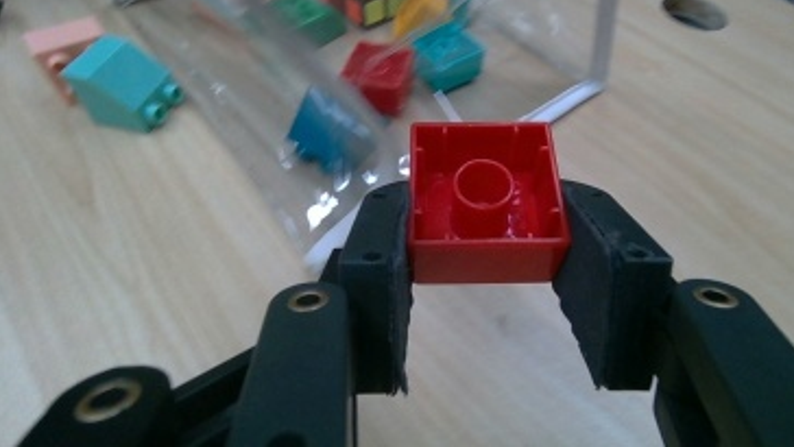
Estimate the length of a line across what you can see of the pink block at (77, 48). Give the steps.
Physical size ≈ 3.2 cm
Opposite edges: (46, 71), (103, 30)
Size in pixels = √((103 - 46)² + (71 - 30)²) = 70 px
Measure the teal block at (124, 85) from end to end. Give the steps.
Physical size ≈ 4.1 cm
Opposite edges: (92, 118), (152, 58)
Size in pixels = √((152 - 92)² + (118 - 58)²) = 85 px
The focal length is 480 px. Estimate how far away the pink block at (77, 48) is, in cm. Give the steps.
Depth = focal length × physical size / size in pixels = 480 × 3.2 / 70 = 21.9 cm
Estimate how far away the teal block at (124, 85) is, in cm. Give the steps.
Depth = focal length × physical size / size in pixels = 480 × 4.1 / 85 = 23.2 cm
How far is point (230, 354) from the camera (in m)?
0.172
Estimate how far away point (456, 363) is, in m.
0.177
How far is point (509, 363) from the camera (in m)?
0.179
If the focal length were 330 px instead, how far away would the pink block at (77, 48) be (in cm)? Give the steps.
Depth = focal length × physical size / size in pixels = 330 × 3.2 / 70 = 15.1 cm
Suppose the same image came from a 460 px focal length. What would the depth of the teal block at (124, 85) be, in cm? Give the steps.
Depth = focal length × physical size / size in pixels = 460 × 4.1 / 85 = 22.2 cm
